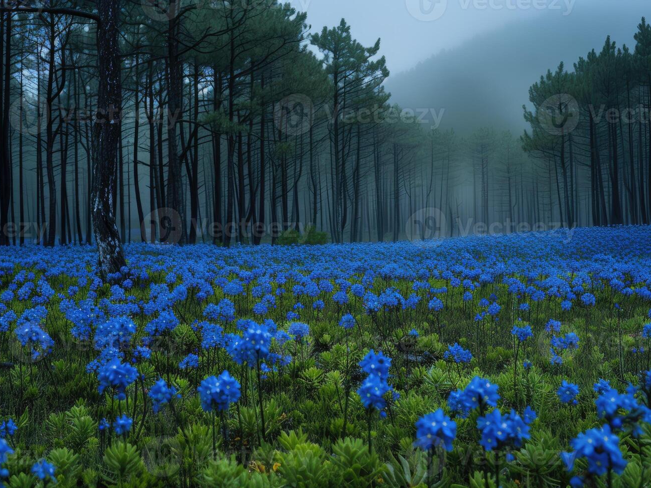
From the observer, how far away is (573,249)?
51.3ft

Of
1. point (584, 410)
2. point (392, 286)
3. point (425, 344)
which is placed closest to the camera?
point (584, 410)

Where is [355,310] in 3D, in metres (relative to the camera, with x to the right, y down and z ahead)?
(0.58, 1.26, 6.98)

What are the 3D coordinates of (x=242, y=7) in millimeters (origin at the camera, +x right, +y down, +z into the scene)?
(-4226, -12039, 18782)

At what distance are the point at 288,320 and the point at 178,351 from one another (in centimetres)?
165

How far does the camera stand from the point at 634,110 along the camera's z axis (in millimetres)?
32855

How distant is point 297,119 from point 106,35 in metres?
22.3

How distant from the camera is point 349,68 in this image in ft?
97.4

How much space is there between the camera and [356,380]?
4.29 metres

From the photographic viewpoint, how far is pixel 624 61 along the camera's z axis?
29.4m

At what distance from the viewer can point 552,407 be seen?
346 cm

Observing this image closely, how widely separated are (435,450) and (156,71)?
92.6ft

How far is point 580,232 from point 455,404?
26.9m

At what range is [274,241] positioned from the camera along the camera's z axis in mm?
25199

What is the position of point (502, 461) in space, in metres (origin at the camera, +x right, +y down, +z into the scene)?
(1.06, 1.30, 2.20)

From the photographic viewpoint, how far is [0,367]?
4.02 metres

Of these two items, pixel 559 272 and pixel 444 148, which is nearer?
pixel 559 272

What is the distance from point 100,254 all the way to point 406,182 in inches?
2298

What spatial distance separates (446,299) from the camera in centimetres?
762

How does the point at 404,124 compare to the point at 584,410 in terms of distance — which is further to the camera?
the point at 404,124

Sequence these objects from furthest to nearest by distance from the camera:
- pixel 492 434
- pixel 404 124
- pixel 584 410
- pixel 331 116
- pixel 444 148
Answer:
1. pixel 444 148
2. pixel 404 124
3. pixel 331 116
4. pixel 584 410
5. pixel 492 434

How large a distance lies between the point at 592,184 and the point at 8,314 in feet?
137
